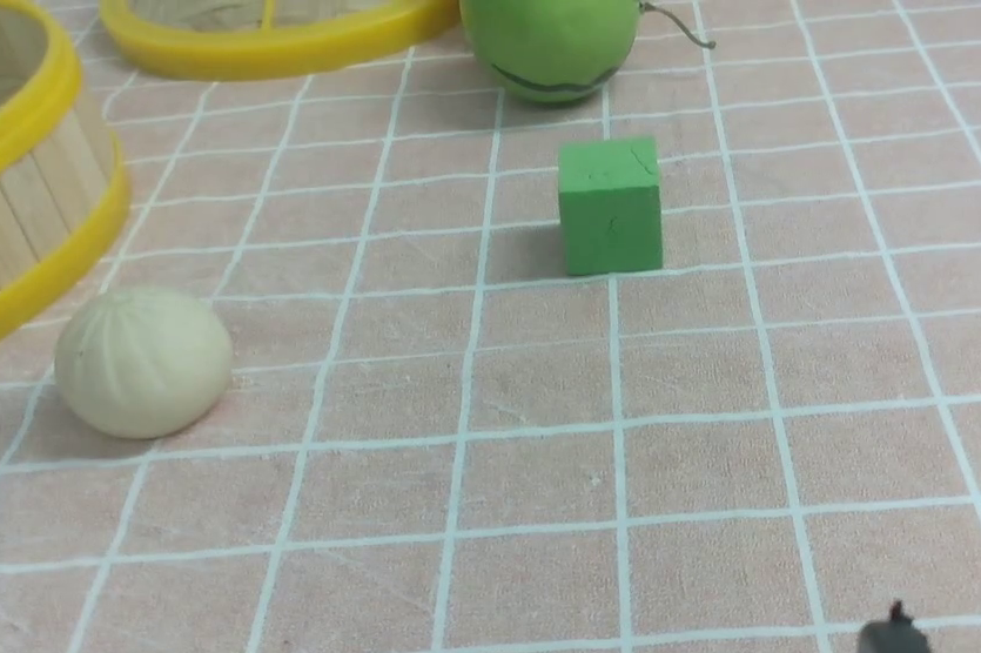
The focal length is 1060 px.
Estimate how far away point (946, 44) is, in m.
0.482
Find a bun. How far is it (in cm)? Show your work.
Position in the image: (143, 363)
Edges: (139, 440), (148, 286)
Size in pixels = sqrt((148 - 139)^2 + (440 - 286)^2) = 154 px
Real size: about 4.8 cm
Depth = focal length * real size / size in pixels = 1060 * 4.8 / 154 = 33.0 cm
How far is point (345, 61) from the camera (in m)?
0.524
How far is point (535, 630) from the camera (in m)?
0.272
